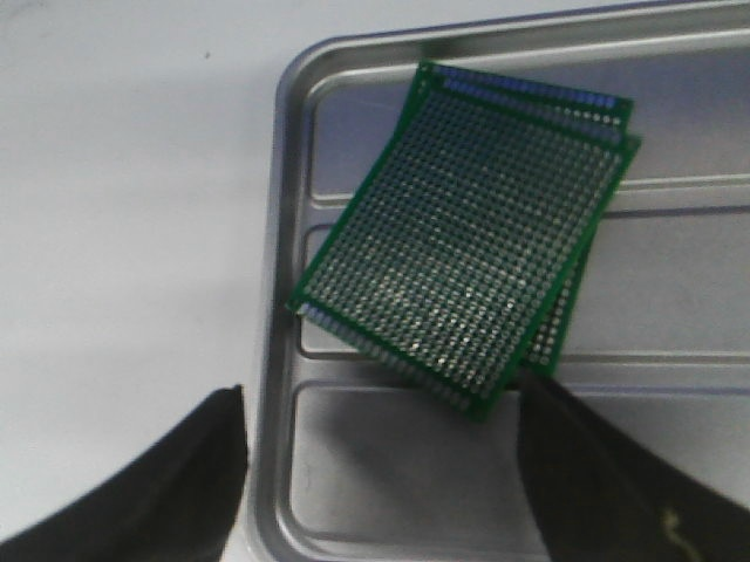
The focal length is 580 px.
the move, not forward, that aims the claw at the tray at (368, 471) (cm)? Tell me briefly.
Answer:
Shift 0.4 centimetres to the left and 2.9 centimetres down.
What distance along the pointing axis separates the jaws from the tray at (368, 471) (cm)? Tell me briefly.
Answer:
Estimated 2.1 centimetres.
